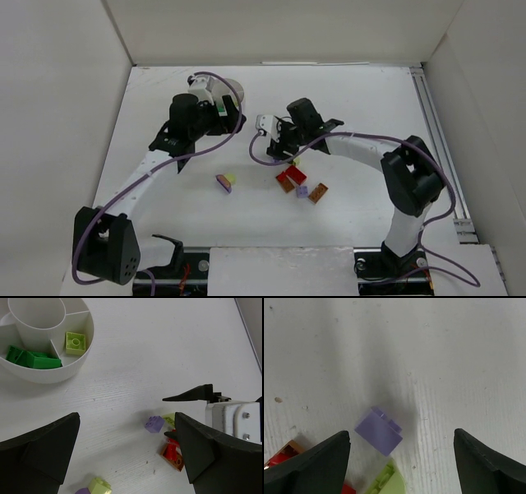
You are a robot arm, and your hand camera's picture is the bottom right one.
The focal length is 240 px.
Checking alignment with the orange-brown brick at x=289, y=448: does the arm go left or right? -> left
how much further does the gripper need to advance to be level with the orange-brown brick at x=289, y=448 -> about 8 mm
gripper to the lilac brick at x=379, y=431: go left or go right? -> left
